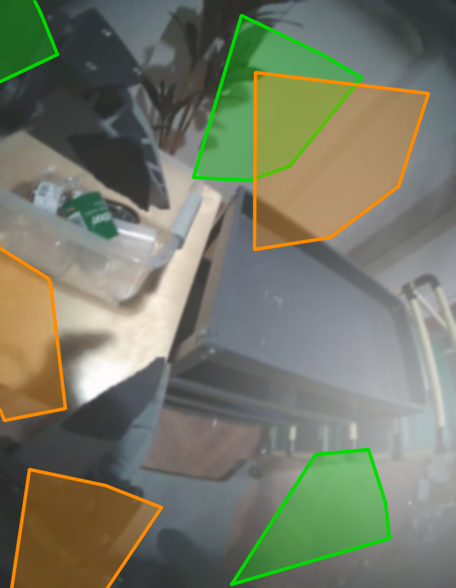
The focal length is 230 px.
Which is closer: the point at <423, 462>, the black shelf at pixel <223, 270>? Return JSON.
{"value": "black shelf at pixel <223, 270>"}
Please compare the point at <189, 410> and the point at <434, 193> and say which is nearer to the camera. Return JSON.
{"value": "point at <189, 410>"}
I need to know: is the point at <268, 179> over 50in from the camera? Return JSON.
{"value": true}
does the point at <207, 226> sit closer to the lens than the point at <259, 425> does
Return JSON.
{"value": true}
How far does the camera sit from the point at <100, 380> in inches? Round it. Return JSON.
{"value_in": 11}
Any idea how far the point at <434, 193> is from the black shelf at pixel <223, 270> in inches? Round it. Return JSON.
{"value_in": 101}
